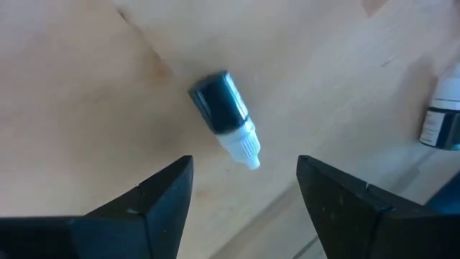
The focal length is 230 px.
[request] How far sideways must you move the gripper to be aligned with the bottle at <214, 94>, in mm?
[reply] left by 17
